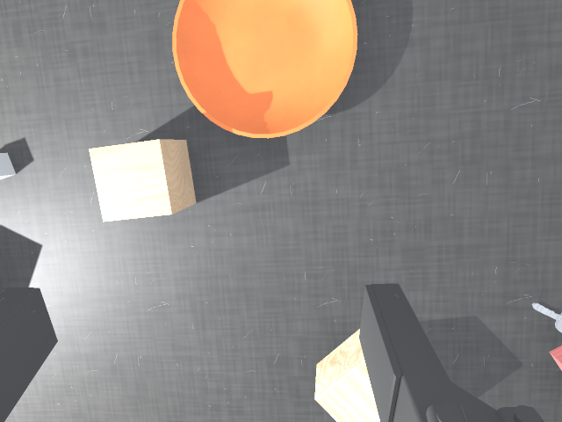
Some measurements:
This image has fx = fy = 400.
- vertical gripper-frame offset to the bowl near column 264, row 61?
- 49 millimetres up
- Distance of the block near column 346, row 384 from the lens?
- 297 millimetres
- Approach-axis distance from fingertips to the key, please.
- 150 millimetres
